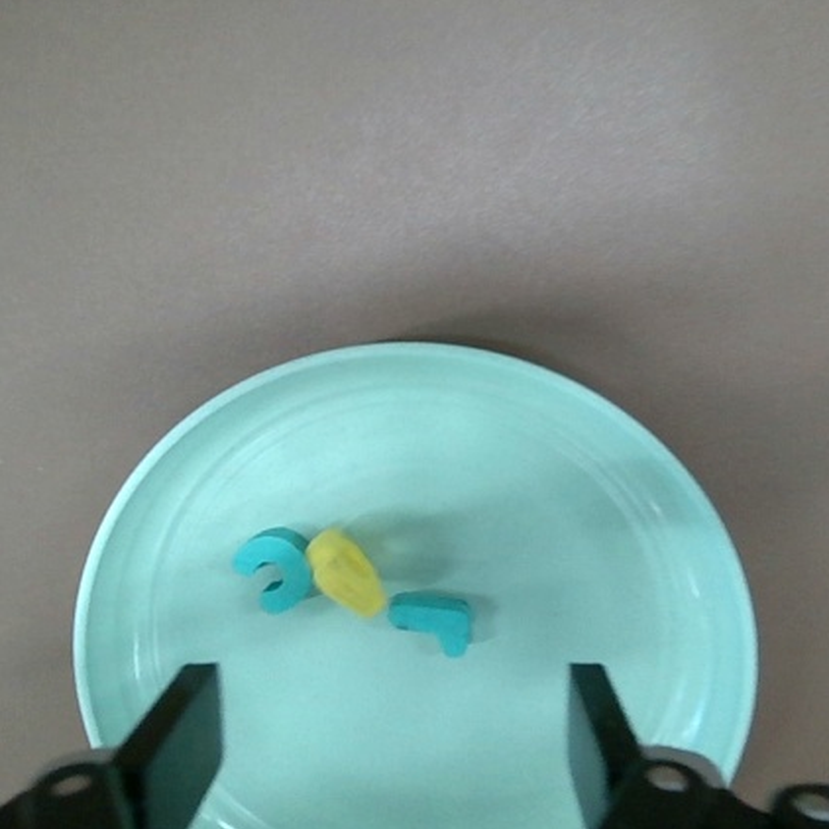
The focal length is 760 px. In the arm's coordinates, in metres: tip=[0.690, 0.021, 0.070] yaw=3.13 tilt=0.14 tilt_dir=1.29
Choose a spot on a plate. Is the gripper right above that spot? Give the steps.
Plate: at (490, 484)
Spot straight below the gripper: (417, 557)
Gap right in the picture ≈ 0.023 m
Gap up in the picture ≈ 0.023 m
Picture right, in the arm's axes = (cos(yaw), sin(yaw)) = (cos(3.13), sin(3.13)) = (-1.000, 0.012)
Picture up, in the arm's axes = (-sin(yaw), cos(yaw)) = (-0.012, -1.000)
Move = gap right · picture right + gap up · picture up = 0.023 · (-1.000, 0.012) + 0.023 · (-0.012, -1.000) = (-0.023, -0.023) m
Target = tip + move = (0.690, 0.021) + (-0.023, -0.023) = (0.667, -0.002) m
Length of the move = √((-0.023)² + (-0.023)²) = 0.033 m
Lined up (within 0.02 m)? 0.033 ≥ 0.02, so no
